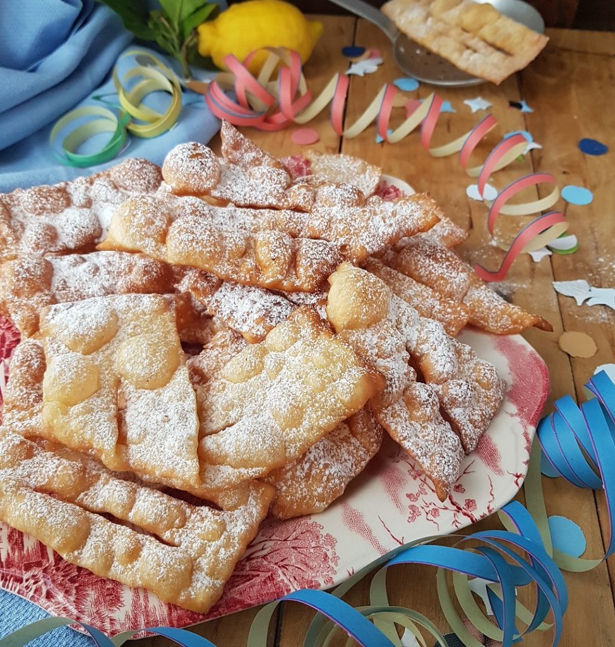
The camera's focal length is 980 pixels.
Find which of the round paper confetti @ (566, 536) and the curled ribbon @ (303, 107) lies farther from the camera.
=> curled ribbon
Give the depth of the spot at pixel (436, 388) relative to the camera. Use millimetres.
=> 447
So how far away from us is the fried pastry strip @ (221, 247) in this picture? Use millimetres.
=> 447
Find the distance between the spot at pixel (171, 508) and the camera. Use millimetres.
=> 400
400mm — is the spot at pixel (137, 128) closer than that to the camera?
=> No
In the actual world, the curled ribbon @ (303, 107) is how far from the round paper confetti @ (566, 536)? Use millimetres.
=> 359
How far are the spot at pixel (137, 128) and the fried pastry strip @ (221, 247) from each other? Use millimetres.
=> 224
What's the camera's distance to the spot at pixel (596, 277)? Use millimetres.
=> 569
